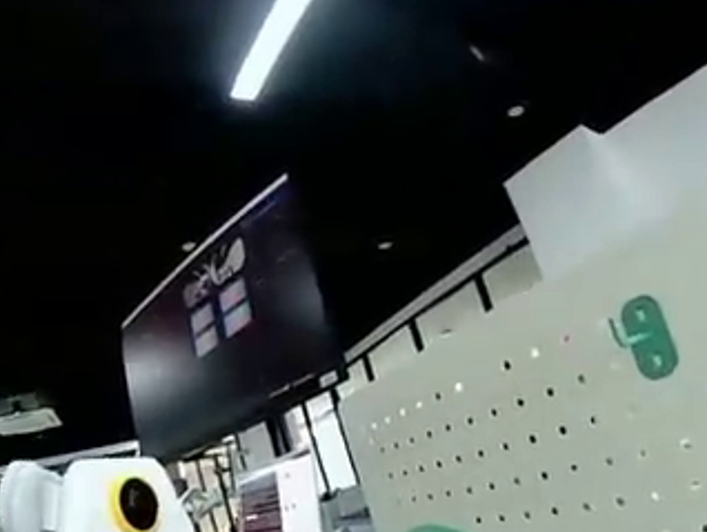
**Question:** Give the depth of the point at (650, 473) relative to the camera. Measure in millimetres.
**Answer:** 201

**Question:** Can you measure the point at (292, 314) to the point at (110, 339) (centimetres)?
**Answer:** 396.9

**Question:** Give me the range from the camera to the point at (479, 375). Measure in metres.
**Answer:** 0.317

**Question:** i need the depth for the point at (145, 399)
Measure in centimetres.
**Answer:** 92.2

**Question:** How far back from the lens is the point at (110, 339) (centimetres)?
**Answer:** 396.2

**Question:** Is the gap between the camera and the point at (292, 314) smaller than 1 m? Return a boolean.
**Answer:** True

